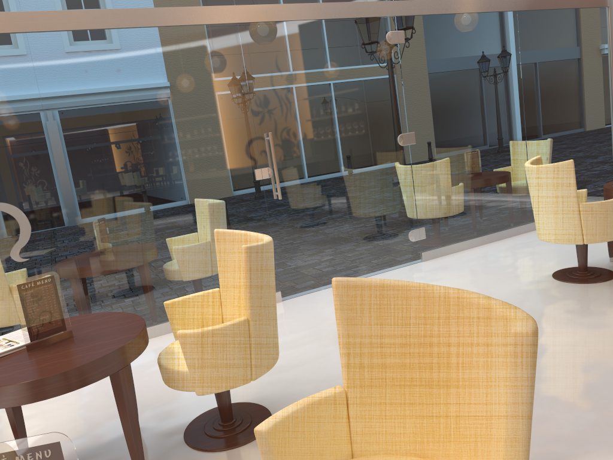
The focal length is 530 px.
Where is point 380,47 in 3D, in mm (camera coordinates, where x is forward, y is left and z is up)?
(5172, -720, 1776)

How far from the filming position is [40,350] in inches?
96.4

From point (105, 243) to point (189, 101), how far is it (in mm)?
1350

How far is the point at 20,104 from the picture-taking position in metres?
3.90

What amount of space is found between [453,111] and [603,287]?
7.89 feet

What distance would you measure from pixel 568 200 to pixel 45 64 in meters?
4.07

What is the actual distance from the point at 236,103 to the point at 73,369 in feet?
9.76

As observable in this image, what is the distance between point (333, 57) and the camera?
16.3 feet

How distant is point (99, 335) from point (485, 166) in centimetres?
464

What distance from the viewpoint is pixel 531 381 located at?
1.08 meters

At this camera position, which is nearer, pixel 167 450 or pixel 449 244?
pixel 167 450

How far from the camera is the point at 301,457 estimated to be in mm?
1585

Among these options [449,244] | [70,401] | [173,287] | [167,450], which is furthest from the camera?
[449,244]

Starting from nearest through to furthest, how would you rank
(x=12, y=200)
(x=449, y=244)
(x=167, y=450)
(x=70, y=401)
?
(x=167, y=450)
(x=70, y=401)
(x=12, y=200)
(x=449, y=244)

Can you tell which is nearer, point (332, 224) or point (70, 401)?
point (70, 401)

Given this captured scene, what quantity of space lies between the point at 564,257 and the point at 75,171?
4399 mm

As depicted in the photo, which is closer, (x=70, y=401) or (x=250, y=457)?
(x=250, y=457)

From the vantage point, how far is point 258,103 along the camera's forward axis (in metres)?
4.69

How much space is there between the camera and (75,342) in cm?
249

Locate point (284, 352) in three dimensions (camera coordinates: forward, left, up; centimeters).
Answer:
(376, 16, -87)

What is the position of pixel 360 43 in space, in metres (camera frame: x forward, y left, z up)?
(5.07, -0.51, 1.78)

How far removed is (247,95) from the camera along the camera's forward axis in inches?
183

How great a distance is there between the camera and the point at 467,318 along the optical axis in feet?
4.69
